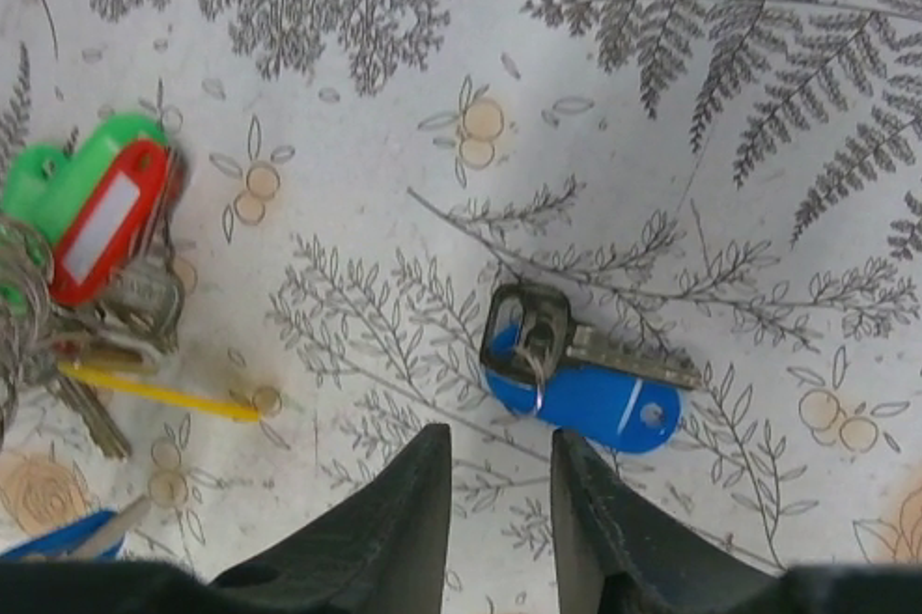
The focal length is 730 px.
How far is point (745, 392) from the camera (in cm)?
17.1
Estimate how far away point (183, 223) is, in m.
0.20
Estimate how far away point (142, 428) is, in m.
0.21
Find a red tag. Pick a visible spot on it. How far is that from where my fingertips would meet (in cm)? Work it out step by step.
Where the fingertips would meet: pixel (499, 447), depth ≈ 14.9 cm
Red tag: pixel (120, 211), depth ≈ 18.5 cm
Forward = object depth − fingertip depth = 18.5 − 14.9 = 3.6 cm
Right of the fingertips ≈ -9.7 cm
Down from the fingertips ≈ -5.5 cm
Total distance = √(forward² + right² + down²) = √(3.6² + (-9.7)² + (-5.5)²) = 11.7 cm
